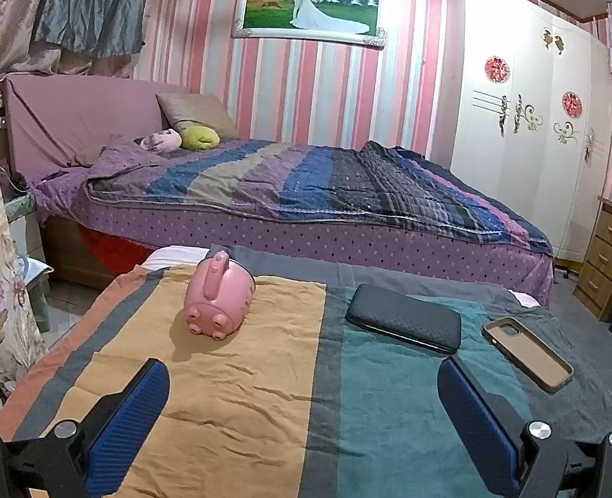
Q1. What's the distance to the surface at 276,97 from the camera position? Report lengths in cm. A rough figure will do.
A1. about 265 cm

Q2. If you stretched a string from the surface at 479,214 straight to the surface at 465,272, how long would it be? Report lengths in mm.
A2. about 227 mm

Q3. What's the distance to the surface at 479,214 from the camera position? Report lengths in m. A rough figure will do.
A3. about 1.02 m

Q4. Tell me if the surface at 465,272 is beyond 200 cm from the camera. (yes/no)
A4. no

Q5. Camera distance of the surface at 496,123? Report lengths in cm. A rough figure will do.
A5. about 196 cm

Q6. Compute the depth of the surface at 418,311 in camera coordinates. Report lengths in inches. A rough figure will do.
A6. about 16 in

